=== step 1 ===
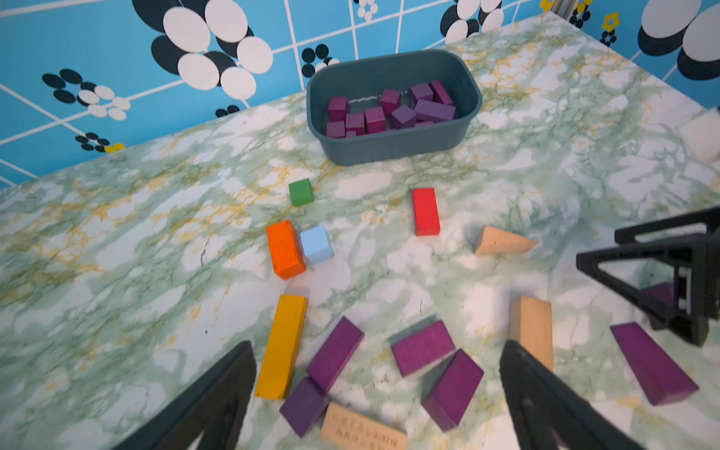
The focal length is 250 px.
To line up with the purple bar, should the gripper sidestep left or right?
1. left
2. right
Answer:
2.
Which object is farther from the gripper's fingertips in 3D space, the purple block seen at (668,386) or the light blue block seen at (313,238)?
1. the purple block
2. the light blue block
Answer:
1.
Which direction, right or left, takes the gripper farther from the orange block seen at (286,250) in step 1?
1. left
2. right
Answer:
2.
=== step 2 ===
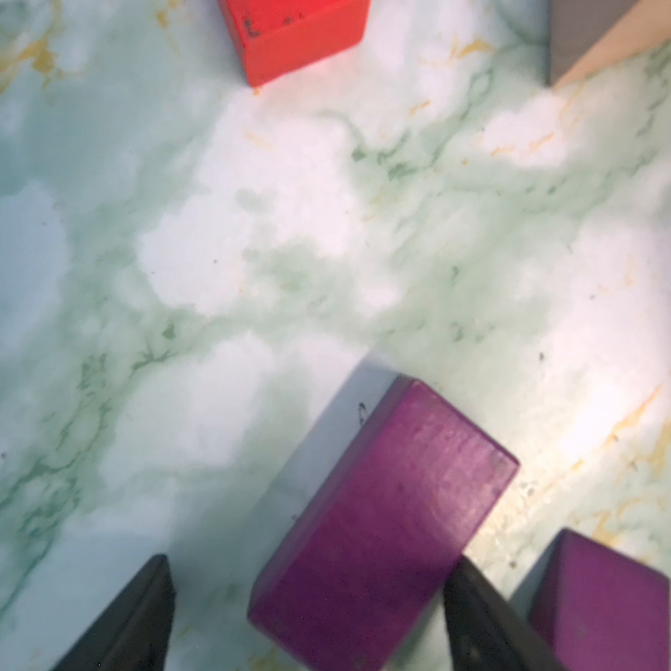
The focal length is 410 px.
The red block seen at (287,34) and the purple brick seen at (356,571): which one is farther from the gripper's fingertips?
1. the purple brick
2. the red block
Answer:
2.
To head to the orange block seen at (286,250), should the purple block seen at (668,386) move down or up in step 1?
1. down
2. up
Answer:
2.
